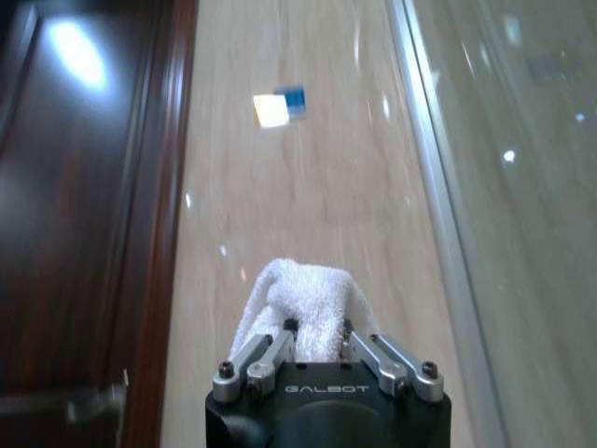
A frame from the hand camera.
**what is distance of the spot at pixel (332, 282) to the camera**
19.6 cm

**What depth does the camera see the spot at pixel (365, 284) at?**
55.8 cm

**From the camera, how far is the spot at pixel (243, 293)?**
57.9 cm

**If I'm looking through this camera, how far away is the spot at pixel (332, 298)?**
18.9 cm

**distance from camera to the spot at pixel (466, 409)?**
47.7 cm

**Let me know the depth of the spot at pixel (438, 411).**
11.8 cm

**I want to know how far the spot at pixel (243, 293) is from the spot at pixel (438, 411).**
49.2 cm

